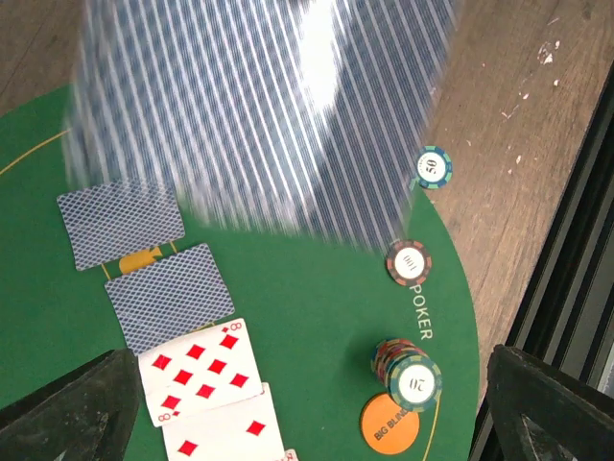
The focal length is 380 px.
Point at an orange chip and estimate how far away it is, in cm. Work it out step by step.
Pixel: (389, 426)
Edge pixels: (363, 411), (413, 443)
Apparent size = √((413 - 363)² + (443 - 411)²) = 59 px
Real size ≈ 5.0 cm
Depth = focal length × real size / apparent size = 380 × 5.0 / 59 = 32.2 cm
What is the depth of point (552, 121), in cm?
36.5
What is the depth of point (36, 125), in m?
0.299
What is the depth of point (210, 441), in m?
0.285
